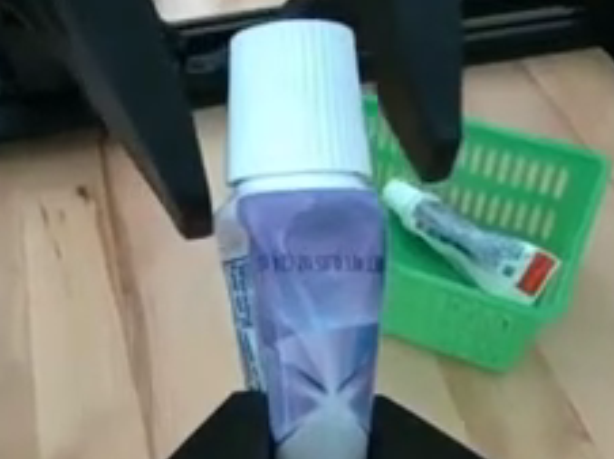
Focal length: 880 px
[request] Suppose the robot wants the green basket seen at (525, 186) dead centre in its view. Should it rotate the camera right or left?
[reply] right
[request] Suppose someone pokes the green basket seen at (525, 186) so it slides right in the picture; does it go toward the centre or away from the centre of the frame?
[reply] away from the centre
